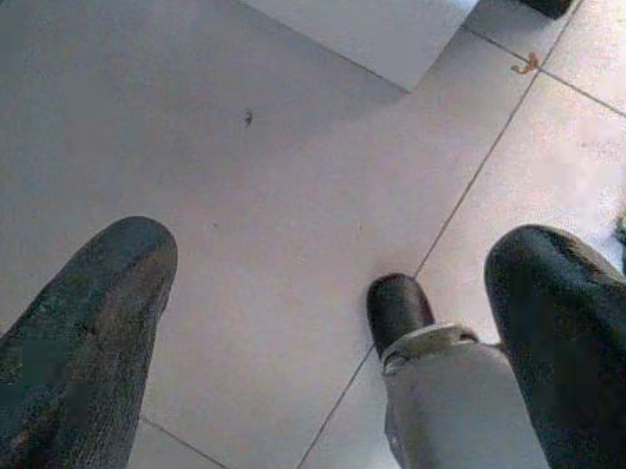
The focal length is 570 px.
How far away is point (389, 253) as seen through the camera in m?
0.628

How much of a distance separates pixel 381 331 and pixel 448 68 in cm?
29.2

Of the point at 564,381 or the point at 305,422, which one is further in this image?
the point at 305,422

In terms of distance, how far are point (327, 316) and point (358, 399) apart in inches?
3.87

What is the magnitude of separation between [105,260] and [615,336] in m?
0.069

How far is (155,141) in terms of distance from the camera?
64.0 centimetres

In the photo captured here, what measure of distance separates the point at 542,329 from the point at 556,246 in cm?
1.3

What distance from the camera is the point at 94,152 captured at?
650 mm

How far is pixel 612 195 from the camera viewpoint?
611 millimetres

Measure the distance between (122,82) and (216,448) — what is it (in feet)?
1.443

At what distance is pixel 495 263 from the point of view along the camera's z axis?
10.4 cm

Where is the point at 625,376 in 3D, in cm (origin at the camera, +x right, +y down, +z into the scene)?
(3.6, 1.7, 6.7)

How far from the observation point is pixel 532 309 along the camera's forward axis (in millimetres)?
90

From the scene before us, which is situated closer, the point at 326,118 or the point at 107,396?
the point at 107,396

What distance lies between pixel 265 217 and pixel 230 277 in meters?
0.079

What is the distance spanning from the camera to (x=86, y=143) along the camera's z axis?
2.132 feet

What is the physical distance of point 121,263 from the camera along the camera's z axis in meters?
0.082

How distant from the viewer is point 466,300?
0.630 metres

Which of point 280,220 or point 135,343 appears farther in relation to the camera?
point 280,220

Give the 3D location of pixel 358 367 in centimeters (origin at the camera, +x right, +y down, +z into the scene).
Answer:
(4.9, 14.7, 63.0)

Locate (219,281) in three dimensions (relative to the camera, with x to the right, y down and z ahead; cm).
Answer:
(-10.7, 5.4, 64.3)
